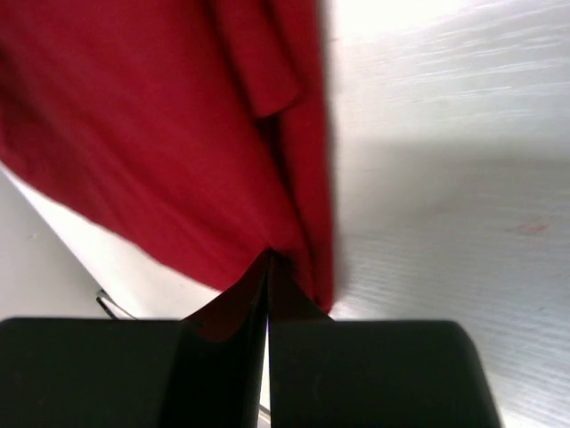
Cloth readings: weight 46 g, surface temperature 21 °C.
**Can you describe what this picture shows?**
A dark two-fingered gripper is at the edge of a folded red cloth lying on a pale, shiny surface.

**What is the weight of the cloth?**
46 g

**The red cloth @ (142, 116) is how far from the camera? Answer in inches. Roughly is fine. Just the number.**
6

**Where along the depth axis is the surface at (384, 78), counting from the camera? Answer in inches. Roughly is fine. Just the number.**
3

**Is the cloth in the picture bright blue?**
No, the cloth is red.

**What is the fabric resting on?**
A pale, shiny surface

